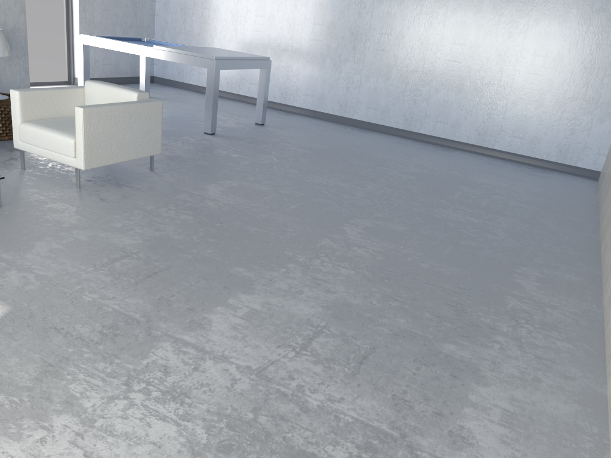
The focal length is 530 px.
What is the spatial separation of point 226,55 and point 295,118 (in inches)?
73.6

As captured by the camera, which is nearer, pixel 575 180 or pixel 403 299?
pixel 403 299

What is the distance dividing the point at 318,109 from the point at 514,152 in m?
2.84

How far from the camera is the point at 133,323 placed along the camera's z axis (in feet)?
7.68

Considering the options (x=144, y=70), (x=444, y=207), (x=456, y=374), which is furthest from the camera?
(x=144, y=70)

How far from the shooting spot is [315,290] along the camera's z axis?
9.37ft

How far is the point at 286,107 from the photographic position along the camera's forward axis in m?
8.13

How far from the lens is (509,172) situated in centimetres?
624

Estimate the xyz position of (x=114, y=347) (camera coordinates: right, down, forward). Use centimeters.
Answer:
(-78, 48, 216)

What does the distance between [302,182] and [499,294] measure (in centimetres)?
216

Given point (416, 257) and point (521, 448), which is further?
point (416, 257)

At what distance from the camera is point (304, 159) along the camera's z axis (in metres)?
5.51

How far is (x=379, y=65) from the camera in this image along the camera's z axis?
7.29 metres

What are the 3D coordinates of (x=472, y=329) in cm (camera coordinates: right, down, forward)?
(85, 51, 268)

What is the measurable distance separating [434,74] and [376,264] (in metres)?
4.53

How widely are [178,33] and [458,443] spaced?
8.28 metres

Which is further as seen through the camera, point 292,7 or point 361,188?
point 292,7

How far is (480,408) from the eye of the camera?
2108mm

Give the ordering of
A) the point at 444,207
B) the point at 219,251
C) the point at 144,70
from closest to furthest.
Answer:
the point at 219,251, the point at 444,207, the point at 144,70

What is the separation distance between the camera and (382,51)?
7220 mm

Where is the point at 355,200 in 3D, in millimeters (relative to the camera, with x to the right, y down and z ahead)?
(422, -237, 4427)

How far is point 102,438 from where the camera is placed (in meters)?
1.71

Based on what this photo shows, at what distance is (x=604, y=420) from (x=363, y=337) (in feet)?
3.39
